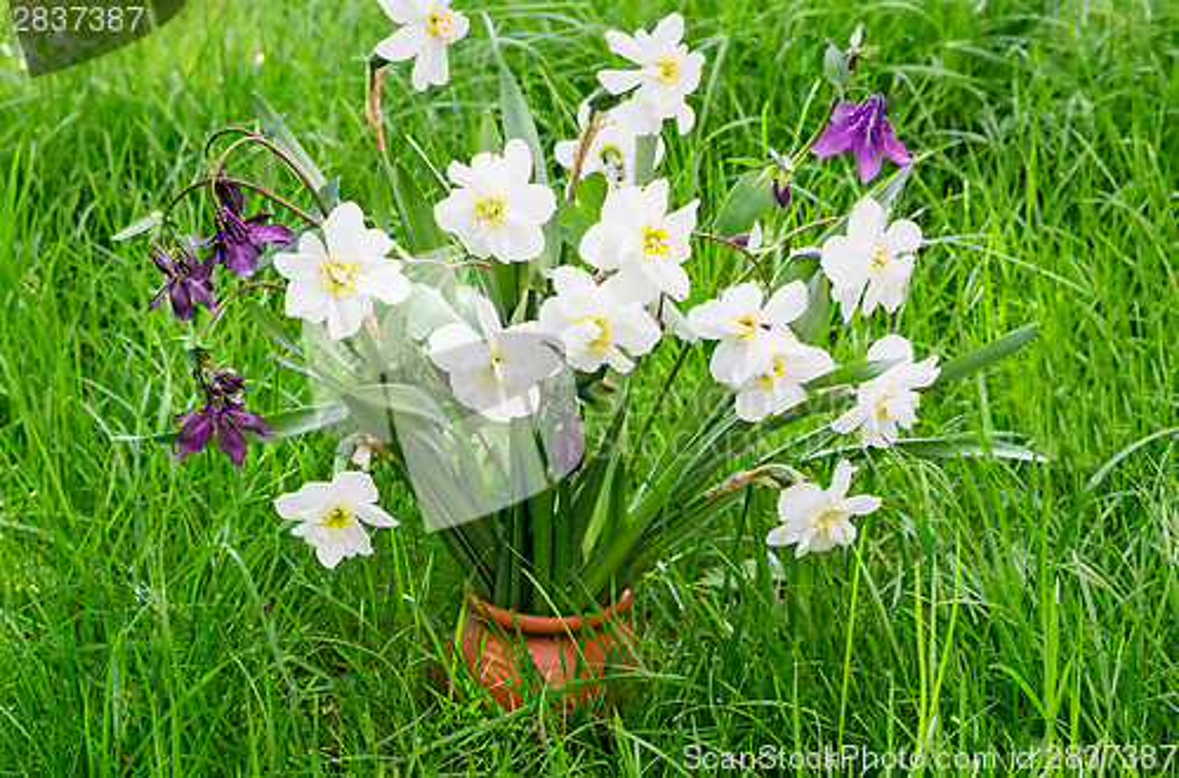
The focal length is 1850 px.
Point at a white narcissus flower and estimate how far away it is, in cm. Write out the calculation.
Position in the image: (343, 272)
Edges: (288, 314), (387, 236)
Apparent size = sqrt((387 - 288)^2 + (314 - 236)^2) = 126 px
Real size ≈ 6.1 cm
Distance = focal length * real size / apparent size = 1850 * 6.1 / 126 = 89.6 cm
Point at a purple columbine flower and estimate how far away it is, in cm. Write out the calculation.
Position in the image: (241, 234)
Edges: (225, 185), (253, 272)
Apparent size = sqrt((253 - 225)^2 + (272 - 185)^2) = 91 px
Real size ≈ 4.6 cm
Distance = focal length * real size / apparent size = 1850 * 4.6 / 91 = 93.5 cm
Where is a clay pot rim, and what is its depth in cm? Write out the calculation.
Position in the image: (545, 621)
Edges: (468, 607), (626, 611)
Apparent size = sqrt((626 - 468)^2 + (611 - 607)^2) = 158 px
Real size ≈ 8.9 cm
Distance = focal length * real size / apparent size = 1850 * 8.9 / 158 = 104.2 cm
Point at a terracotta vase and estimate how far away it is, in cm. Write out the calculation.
Position in the image: (543, 651)
Edges: (458, 649), (633, 654)
Apparent size = sqrt((633 - 458)^2 + (654 - 649)^2) = 175 px
Real size ≈ 9.9 cm
Distance = focal length * real size / apparent size = 1850 * 9.9 / 175 = 104.7 cm
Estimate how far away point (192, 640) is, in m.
1.11
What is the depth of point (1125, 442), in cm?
127.1
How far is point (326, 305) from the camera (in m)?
0.90
